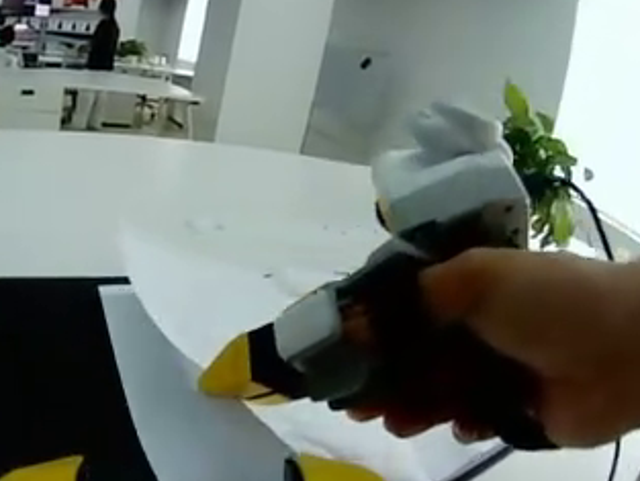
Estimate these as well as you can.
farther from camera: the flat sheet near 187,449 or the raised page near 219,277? raised page
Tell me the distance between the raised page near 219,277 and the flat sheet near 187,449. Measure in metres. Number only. 0.24
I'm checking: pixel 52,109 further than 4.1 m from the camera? nope
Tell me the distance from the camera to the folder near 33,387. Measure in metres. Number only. 0.24
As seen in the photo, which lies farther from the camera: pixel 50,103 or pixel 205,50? pixel 205,50
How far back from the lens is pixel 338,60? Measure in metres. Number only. 3.74
